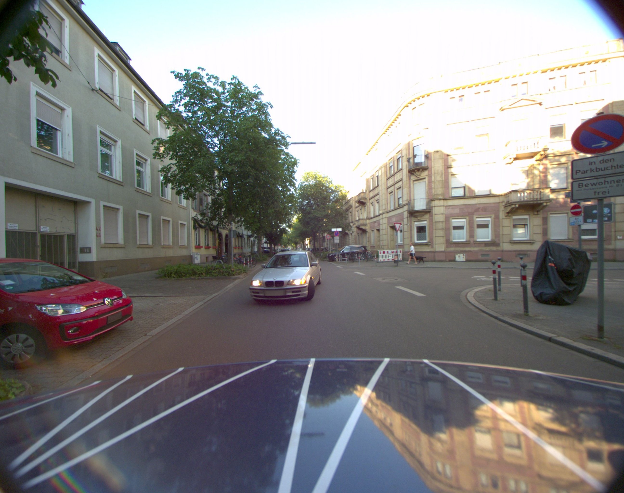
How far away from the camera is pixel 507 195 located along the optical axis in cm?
1620

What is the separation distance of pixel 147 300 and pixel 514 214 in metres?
22.7

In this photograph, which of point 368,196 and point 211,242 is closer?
point 211,242

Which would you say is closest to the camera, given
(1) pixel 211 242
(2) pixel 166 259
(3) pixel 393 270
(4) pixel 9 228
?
(4) pixel 9 228

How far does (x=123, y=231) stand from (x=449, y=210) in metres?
22.3

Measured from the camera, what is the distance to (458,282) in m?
9.36

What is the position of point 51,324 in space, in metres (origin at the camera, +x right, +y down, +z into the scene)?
(-3.77, 1.09, 3.16)

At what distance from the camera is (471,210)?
56.4ft

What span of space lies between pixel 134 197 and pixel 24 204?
5.11m

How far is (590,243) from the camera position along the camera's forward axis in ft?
49.9

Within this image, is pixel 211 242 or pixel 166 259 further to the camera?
pixel 211 242

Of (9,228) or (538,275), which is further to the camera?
(9,228)

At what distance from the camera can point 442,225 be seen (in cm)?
1762

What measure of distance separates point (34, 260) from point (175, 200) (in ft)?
34.0

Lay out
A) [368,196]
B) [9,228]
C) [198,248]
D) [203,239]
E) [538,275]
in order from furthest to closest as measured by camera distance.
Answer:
[368,196] → [203,239] → [198,248] → [9,228] → [538,275]

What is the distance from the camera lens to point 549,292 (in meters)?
5.22

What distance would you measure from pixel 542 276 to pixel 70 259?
1716cm

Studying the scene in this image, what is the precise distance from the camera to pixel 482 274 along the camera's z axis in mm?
11567

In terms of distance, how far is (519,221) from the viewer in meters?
16.3

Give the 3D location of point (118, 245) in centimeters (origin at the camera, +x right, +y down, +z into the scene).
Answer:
(-1060, -16, 1192)

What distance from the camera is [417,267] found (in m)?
16.1

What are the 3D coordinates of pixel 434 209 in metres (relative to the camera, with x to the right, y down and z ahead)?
(9.88, -3.22, 17.83)

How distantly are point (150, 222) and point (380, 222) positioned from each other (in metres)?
22.0
